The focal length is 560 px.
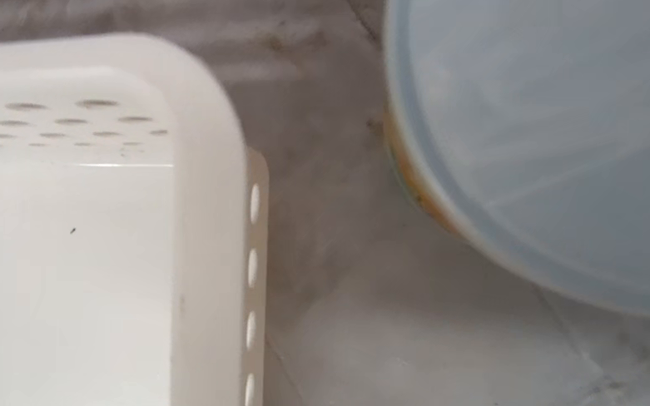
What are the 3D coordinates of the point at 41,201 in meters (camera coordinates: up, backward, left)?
(0.001, -0.172, 0.094)

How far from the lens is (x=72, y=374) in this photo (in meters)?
0.17

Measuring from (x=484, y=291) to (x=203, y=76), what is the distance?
0.356 feet

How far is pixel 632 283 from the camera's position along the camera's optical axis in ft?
0.28

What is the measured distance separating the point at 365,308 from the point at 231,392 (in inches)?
3.45

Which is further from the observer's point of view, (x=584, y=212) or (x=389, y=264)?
(x=389, y=264)

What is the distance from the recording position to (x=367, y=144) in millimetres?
169

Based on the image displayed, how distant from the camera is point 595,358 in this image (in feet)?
0.54

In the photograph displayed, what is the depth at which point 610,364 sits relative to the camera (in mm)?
165

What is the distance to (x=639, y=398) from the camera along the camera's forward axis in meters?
0.16

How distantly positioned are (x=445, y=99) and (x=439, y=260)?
0.291ft

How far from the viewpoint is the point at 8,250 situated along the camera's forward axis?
0.569ft

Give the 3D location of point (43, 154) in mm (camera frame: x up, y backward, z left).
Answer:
(15, -170, 92)

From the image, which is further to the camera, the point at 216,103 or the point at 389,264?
the point at 389,264

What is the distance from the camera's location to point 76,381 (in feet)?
0.56

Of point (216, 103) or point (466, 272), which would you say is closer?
point (216, 103)

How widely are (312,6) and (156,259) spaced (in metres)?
0.08

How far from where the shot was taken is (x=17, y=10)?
17.9 centimetres

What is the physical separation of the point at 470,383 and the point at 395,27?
0.363ft

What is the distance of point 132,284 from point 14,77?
0.09 meters

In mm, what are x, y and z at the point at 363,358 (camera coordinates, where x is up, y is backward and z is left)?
(-43, -169, -10)
